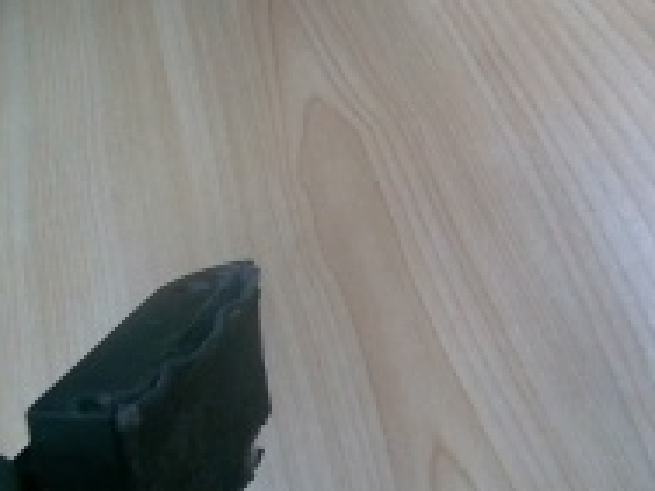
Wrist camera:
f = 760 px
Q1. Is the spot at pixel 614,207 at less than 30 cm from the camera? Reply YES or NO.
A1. YES.

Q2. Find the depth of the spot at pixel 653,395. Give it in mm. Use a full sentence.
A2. The spot at pixel 653,395 appears at a camera distance of 171 mm.

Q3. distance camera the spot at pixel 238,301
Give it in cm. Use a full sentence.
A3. The camera sees the spot at pixel 238,301 at a depth of 9.2 cm.

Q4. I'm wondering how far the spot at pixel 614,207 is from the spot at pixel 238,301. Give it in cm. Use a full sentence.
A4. The 3D distance between the spot at pixel 238,301 and the spot at pixel 614,207 comes to 14.1 cm.

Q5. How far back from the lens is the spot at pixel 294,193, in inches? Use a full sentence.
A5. The camera sees the spot at pixel 294,193 at a depth of 9.5 in.

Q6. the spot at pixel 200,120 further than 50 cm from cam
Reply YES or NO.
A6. NO.

